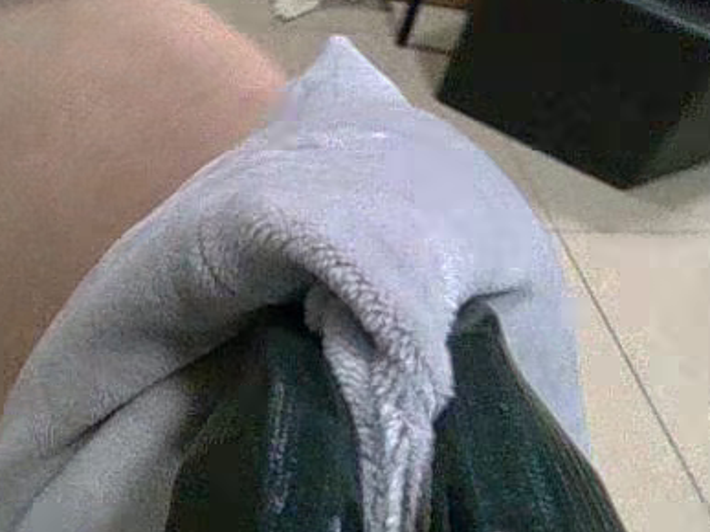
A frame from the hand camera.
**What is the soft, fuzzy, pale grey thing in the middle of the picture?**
It is a piece of plush fabric, though I can't tell exactly what kind of item it belongs to.

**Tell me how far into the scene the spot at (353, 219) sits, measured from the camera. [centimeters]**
It's roughly 7.6 cm from the lens.

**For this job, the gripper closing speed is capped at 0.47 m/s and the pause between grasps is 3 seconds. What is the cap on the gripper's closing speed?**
The closing speed is capped at 0.47 m/s.

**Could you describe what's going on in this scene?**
Soft grey material is bunched up between a pair of dark gripper fingers. A smooth pinkish-tan surface fills the upper left, and a dark boxy object sits on a pale tiled floor at the upper right.

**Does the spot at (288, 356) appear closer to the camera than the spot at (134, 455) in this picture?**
yes

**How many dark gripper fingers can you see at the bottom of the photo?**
There are two dark gripper fingers.

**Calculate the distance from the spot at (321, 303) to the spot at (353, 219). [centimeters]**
Roughly 1.0 cm.

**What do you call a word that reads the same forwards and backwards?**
It is called a palindrome.

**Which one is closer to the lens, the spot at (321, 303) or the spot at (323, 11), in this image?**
The spot at (321, 303), by the look of it.

